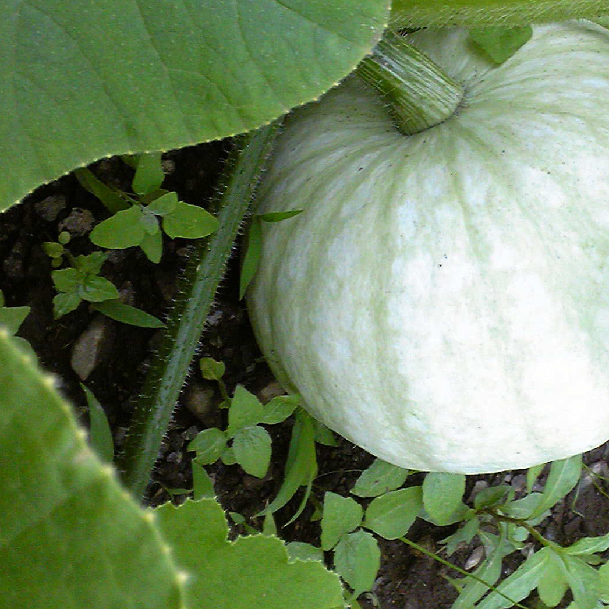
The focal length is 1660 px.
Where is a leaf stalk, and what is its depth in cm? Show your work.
Pixel: (191, 308)
Edge pixels: (128, 489), (273, 121)
Size in pixels = sqrt((273 - 128)^2 + (489 - 121)^2) = 396 px
True size ≈ 17.5 cm
Depth = focal length * true size / size in pixels = 1660 * 17.5 / 396 = 73.4 cm
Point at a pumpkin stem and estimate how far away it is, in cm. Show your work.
Pixel: (410, 85)
Edge pixels: (374, 48), (445, 119)
Size in pixels = sqrt((445 - 374)^2 + (119 - 48)^2) = 100 px
True size ≈ 4.5 cm
Depth = focal length * true size / size in pixels = 1660 * 4.5 / 100 = 74.7 cm
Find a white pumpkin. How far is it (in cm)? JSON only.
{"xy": [480, 258], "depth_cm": 70.0}
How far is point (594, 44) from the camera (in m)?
0.772
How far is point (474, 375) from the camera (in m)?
0.705
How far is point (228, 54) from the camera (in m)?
0.555
